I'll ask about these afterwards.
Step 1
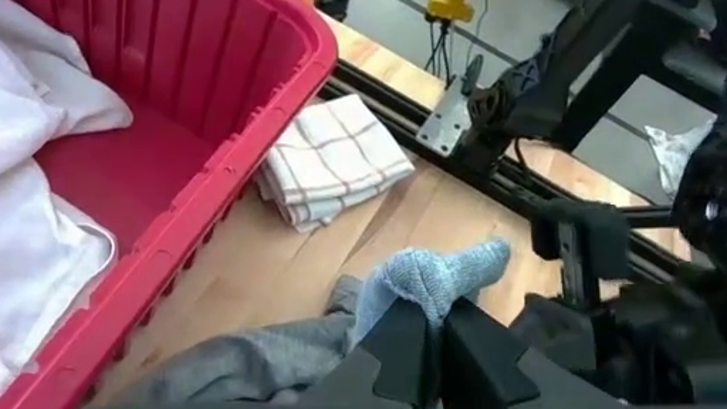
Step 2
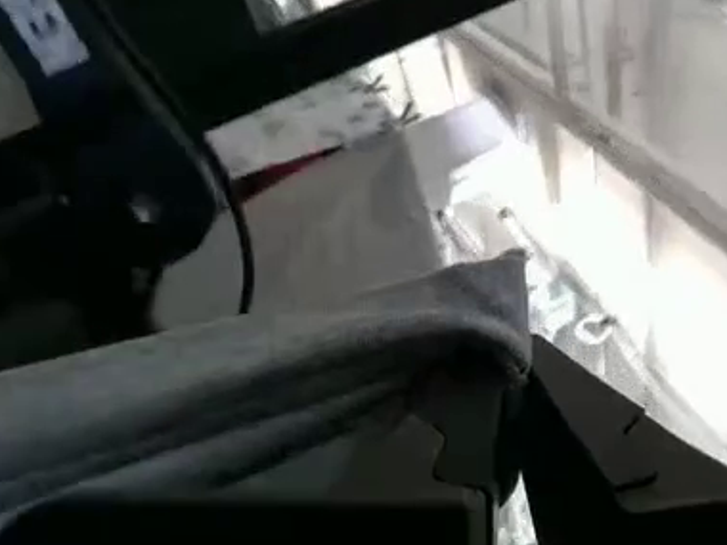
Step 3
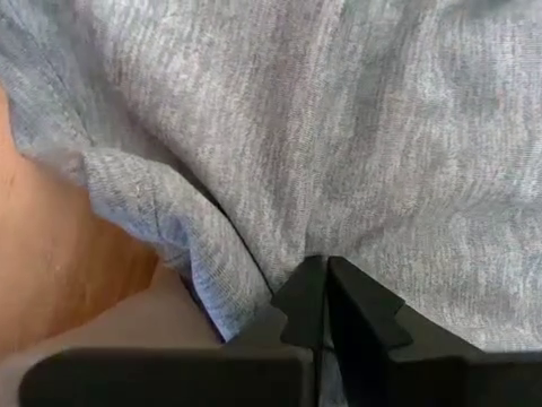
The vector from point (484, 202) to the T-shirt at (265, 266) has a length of 74 millimeters.
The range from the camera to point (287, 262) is 109 millimeters.
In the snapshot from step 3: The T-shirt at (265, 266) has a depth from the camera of 108 millimeters.
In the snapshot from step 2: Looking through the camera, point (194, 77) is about 400 millimeters away.
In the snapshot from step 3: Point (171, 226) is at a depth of 107 millimeters.
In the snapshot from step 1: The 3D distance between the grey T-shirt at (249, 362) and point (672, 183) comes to 2563 millimeters.
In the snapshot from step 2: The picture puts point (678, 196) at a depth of 2552 millimeters.
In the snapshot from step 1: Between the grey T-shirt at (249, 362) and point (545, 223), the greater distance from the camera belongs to the grey T-shirt at (249, 362).
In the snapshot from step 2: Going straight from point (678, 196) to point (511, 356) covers 2834 millimeters.
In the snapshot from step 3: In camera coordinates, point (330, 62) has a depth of 114 millimeters.
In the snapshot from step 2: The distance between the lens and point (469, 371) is 87 millimeters.
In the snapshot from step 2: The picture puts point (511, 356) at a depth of 91 millimeters.
